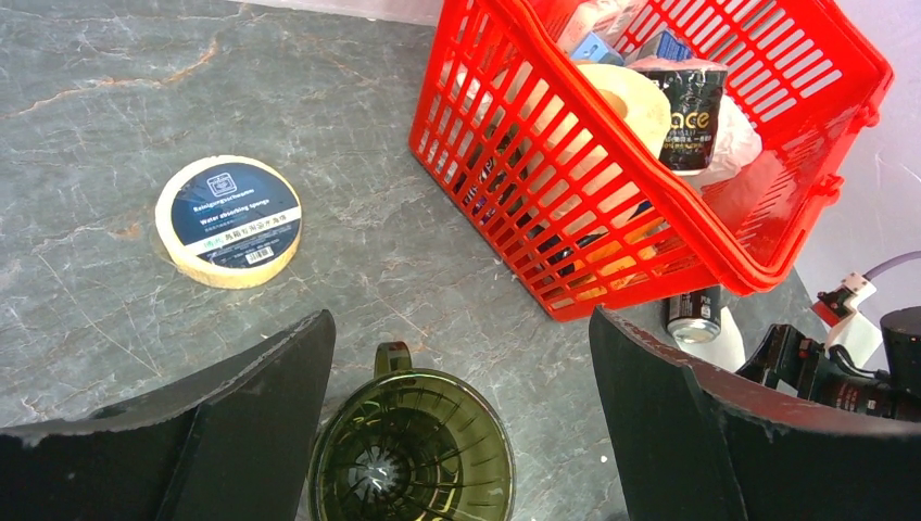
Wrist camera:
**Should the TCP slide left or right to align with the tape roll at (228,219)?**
left

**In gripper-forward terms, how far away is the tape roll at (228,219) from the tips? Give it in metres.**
0.181

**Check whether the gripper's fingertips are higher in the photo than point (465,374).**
yes

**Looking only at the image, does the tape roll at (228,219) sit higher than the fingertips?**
yes

